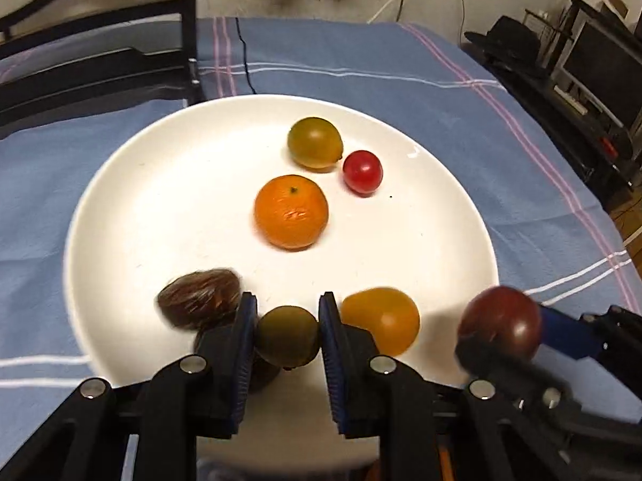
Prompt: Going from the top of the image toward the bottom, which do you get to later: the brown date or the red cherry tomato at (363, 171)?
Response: The brown date

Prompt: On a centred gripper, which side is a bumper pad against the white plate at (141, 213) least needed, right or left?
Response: Right

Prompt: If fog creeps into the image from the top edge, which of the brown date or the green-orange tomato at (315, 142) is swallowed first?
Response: The green-orange tomato

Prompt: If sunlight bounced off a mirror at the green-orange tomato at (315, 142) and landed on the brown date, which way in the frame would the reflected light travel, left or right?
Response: Left

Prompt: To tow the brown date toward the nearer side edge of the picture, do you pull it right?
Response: No

